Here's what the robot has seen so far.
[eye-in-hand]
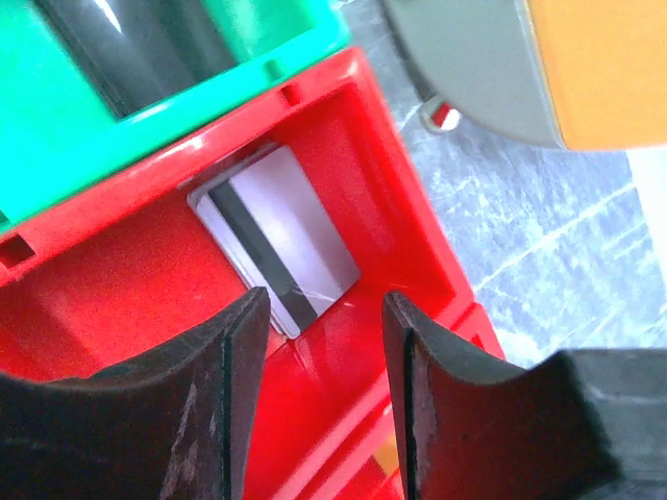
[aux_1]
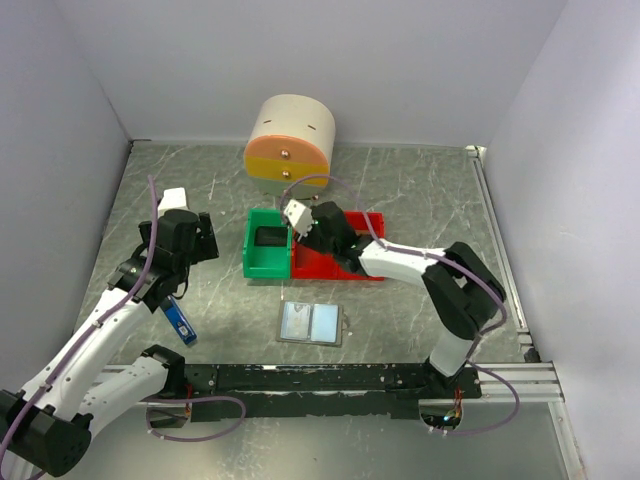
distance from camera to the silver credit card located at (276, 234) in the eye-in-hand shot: 8.3 inches
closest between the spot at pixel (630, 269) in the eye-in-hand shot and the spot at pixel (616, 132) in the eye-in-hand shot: the spot at pixel (616, 132) in the eye-in-hand shot
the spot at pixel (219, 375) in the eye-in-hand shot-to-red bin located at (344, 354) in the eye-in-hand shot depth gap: 4.4 inches
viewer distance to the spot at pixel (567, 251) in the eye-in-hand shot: 14.2 inches
